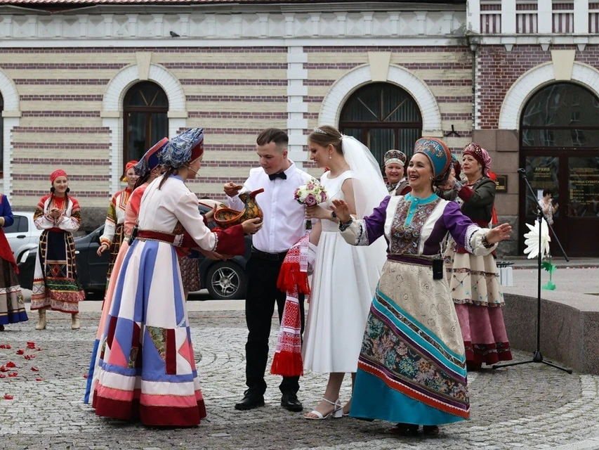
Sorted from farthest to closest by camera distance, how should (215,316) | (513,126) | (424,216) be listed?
(513,126) > (215,316) > (424,216)

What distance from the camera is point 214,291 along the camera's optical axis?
16960 millimetres

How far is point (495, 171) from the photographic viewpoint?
23717 mm

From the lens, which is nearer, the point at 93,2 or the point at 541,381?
the point at 541,381

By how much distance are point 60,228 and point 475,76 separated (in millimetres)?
13039

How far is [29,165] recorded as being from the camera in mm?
24443

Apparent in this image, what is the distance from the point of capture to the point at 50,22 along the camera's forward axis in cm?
2427

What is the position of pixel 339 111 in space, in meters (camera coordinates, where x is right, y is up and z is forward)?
(0.88, 2.50, 23.77)

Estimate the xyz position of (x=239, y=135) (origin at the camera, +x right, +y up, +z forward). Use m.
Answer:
(-1.32, 1.98, 23.80)

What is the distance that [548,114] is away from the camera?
23.7m

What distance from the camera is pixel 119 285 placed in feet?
23.6

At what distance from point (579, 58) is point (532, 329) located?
14.0 meters

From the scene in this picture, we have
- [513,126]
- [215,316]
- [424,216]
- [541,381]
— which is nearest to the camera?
[424,216]

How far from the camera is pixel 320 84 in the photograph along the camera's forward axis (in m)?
23.7

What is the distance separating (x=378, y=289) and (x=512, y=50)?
1736cm

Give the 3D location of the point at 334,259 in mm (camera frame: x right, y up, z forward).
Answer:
(241, -234, 7416)

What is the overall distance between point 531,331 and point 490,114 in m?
13.3

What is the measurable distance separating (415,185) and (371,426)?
1.61 m

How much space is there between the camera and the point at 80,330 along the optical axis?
1275 cm

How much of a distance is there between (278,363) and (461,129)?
16.8 meters

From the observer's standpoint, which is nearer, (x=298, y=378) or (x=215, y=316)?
(x=298, y=378)

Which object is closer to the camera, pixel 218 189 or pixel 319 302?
pixel 319 302

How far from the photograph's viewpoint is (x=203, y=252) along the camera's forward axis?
7.34 m
